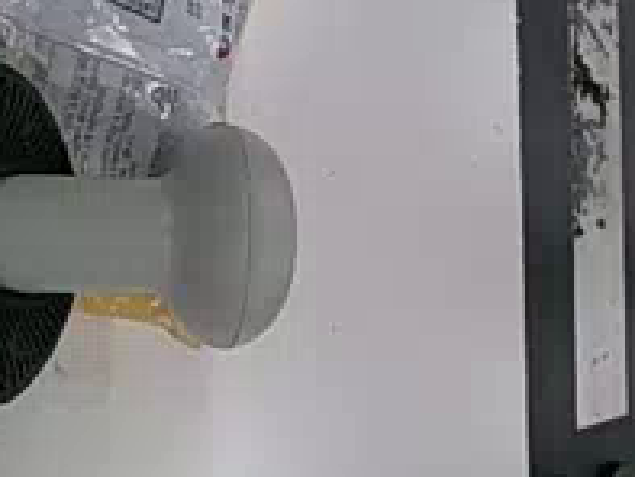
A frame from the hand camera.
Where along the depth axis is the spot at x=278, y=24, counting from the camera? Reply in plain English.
The depth is 37.9 centimeters.
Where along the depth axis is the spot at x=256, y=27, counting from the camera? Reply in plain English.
The depth is 36.8 centimeters.
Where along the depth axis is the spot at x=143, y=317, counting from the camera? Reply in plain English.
The depth is 30.8 centimeters.
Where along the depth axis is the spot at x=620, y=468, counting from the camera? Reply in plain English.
The depth is 248.1 centimeters.
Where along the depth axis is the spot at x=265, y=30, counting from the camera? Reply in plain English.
The depth is 37.3 centimeters.
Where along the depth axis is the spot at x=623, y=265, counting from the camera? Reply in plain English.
The depth is 261.1 centimeters.
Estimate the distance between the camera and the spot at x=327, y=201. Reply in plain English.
That's 40.0 centimeters.
